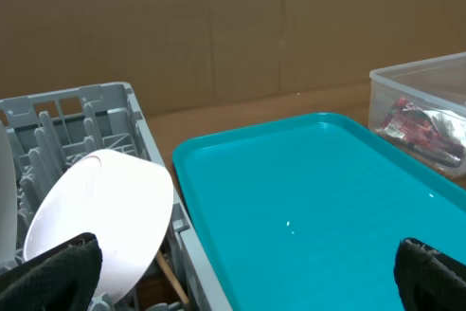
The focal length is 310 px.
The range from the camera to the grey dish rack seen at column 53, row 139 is 414 mm.
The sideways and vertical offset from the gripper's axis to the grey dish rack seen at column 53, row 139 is 265 mm left and 108 mm down.
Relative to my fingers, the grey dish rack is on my left.
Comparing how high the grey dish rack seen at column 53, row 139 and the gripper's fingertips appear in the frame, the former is higher.
